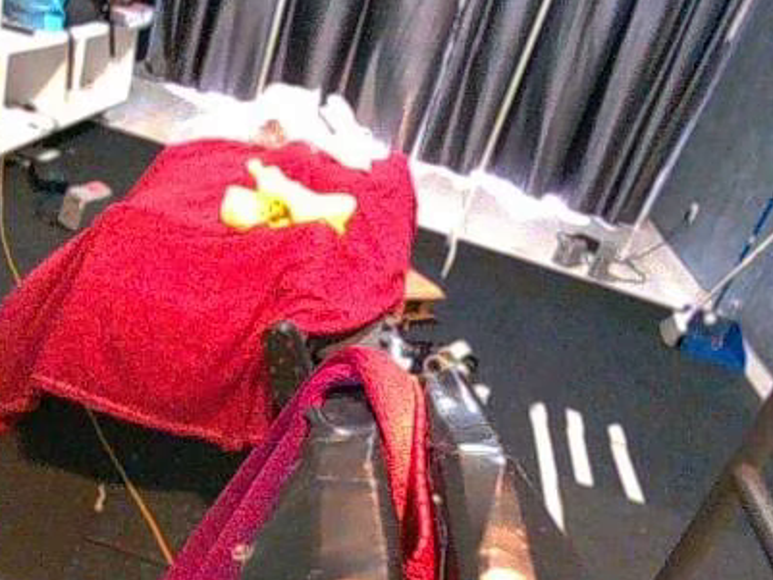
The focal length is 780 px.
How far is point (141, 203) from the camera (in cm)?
132.8
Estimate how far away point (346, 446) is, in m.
0.080
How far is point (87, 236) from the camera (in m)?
1.287
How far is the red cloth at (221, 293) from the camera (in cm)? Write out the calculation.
Real size ≈ 63.8 cm
Endpoints: (23, 281), (396, 305)
Apparent size = √((396 - 23)² + (305 - 281)²) = 374 px
Distance from the camera = focal length × real size / apparent size = 780 × 63.8 / 374 = 133.1 cm
